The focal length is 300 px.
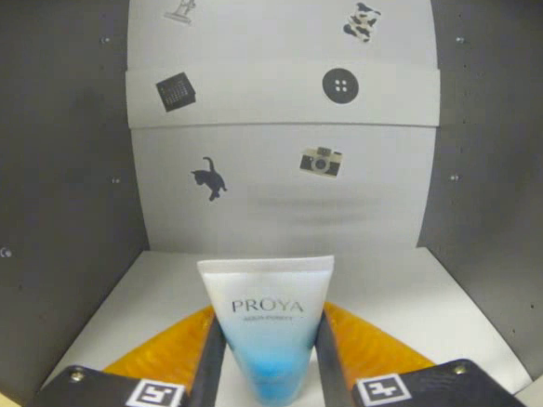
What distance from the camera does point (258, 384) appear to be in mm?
131

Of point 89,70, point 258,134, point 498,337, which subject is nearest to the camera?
point 498,337

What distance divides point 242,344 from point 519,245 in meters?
0.21

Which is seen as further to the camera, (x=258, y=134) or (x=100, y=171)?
(x=258, y=134)

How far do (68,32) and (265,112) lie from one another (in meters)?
0.21

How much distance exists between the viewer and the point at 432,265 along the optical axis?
29.7 cm

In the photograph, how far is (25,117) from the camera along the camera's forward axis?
14.3cm

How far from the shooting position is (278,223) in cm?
33.2

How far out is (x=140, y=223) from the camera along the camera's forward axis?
1.088ft

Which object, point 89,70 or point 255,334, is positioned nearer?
point 255,334

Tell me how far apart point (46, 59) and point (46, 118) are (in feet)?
0.17

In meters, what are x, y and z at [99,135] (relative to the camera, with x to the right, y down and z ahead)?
(-0.158, -0.070, 0.243)

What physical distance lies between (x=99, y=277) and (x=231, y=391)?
0.17m

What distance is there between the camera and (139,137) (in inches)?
11.82

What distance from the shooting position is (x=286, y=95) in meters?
0.28

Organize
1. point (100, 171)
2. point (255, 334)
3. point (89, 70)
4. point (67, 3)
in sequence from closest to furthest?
point (255, 334) → point (67, 3) → point (89, 70) → point (100, 171)

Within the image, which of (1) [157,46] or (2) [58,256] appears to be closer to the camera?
(2) [58,256]

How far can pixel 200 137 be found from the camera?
0.984 ft

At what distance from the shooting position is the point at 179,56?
270mm

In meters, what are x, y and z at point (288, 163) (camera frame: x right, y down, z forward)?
(0.018, -0.047, 0.309)

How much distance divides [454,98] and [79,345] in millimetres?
430

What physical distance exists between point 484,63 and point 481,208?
0.491ft

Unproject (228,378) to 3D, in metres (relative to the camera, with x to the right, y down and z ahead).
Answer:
(-0.029, 0.137, 0.174)
